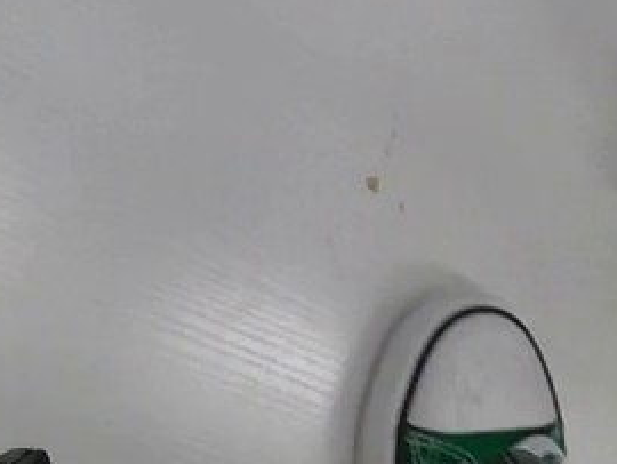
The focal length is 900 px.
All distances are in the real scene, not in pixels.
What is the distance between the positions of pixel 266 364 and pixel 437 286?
0.282 feet

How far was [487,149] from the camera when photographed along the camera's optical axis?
40.4 cm

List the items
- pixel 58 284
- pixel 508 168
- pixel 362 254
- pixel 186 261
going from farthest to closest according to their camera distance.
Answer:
pixel 508 168
pixel 362 254
pixel 186 261
pixel 58 284

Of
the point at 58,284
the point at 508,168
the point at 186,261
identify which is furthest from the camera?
the point at 508,168

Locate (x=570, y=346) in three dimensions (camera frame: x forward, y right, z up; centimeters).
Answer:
(41.8, 12.3, -5.4)

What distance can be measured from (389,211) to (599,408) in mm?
147

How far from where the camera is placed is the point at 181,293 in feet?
1.119

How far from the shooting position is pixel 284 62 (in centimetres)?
36.4

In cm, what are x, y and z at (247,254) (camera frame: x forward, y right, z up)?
(35.4, -2.4, -1.0)

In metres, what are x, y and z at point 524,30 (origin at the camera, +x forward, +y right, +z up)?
(0.415, 0.096, 0.088)

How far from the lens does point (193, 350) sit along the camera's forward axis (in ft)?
1.120

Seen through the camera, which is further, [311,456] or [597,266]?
[597,266]

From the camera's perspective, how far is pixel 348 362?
0.369m

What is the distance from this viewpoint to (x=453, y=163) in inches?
15.58

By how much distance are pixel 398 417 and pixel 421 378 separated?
19 mm

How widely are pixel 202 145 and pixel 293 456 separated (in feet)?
0.420

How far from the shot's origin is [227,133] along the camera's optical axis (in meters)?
0.353

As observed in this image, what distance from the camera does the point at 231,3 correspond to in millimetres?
356

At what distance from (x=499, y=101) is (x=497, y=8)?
0.132 ft

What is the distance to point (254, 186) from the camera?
1.169ft

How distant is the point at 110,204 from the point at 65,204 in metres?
0.016

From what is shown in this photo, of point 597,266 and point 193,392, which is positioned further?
point 597,266

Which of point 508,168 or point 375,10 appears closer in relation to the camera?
point 375,10
